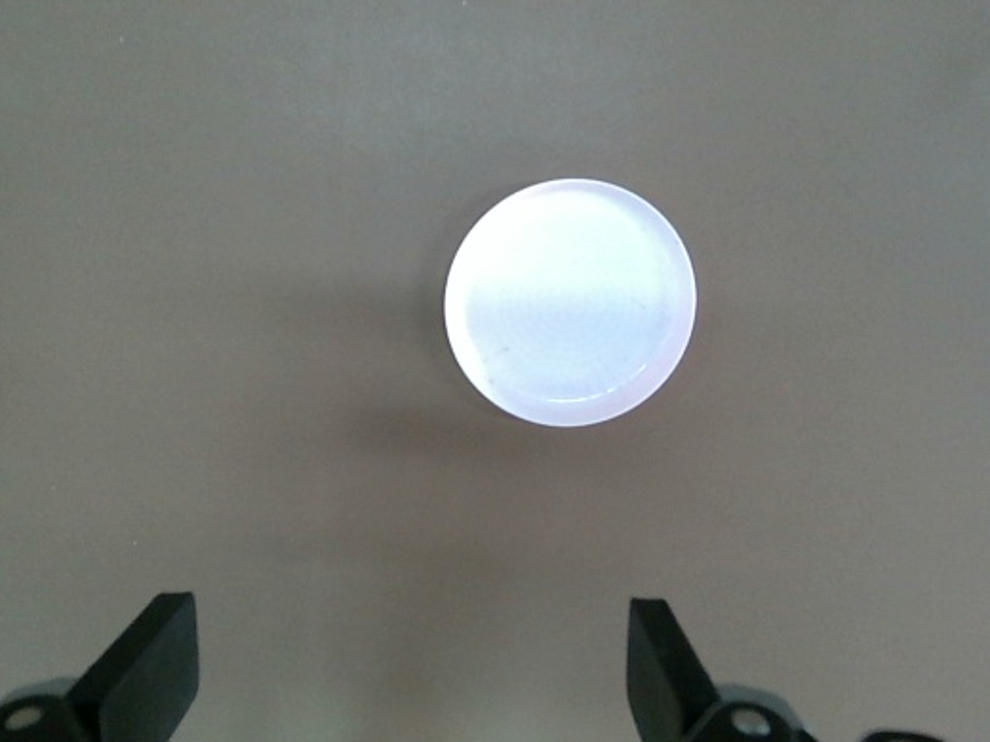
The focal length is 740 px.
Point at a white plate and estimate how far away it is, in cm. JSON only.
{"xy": [570, 286], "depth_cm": 55.1}
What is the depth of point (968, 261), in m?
0.55
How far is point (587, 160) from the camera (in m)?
0.54
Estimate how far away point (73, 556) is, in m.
0.60
